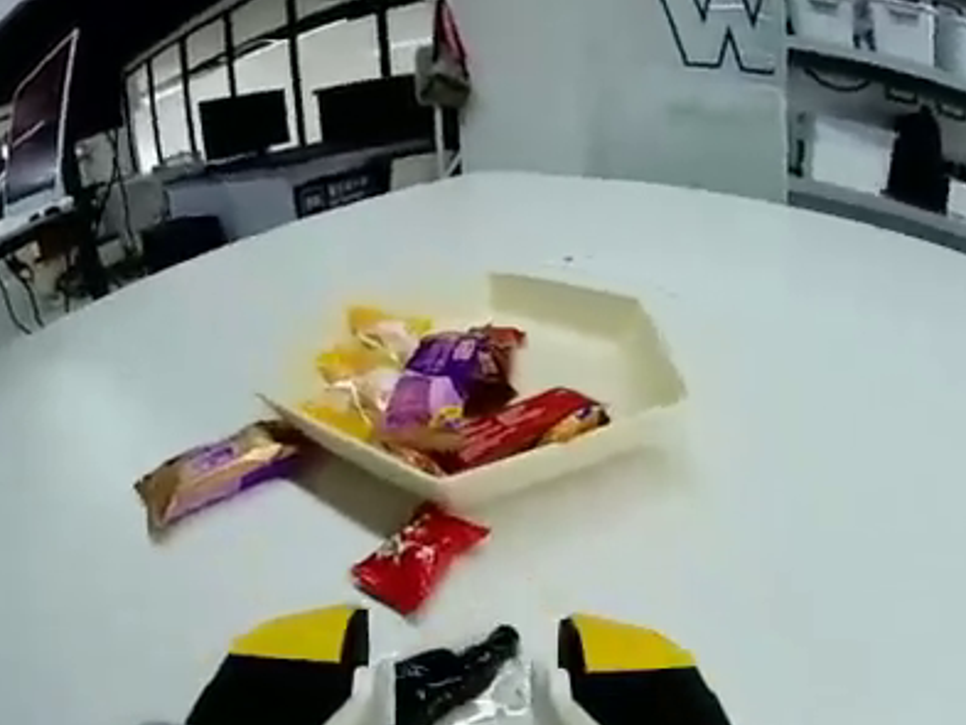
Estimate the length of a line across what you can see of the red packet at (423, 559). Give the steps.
Actual size ≈ 2.2 cm
Opposite edges: (398, 533), (441, 577)
Size in pixels = √((441 − 398)² + (577 − 533)²) = 62 px
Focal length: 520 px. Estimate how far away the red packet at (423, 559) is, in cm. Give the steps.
Depth = focal length × actual size / size in pixels = 520 × 2.2 / 62 = 18.5 cm
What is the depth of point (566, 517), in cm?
20.1
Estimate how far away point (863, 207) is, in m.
1.552
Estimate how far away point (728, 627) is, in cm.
14.3
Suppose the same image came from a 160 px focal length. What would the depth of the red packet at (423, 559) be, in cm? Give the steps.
Depth = focal length × actual size / size in pixels = 160 × 2.2 / 62 = 5.7 cm
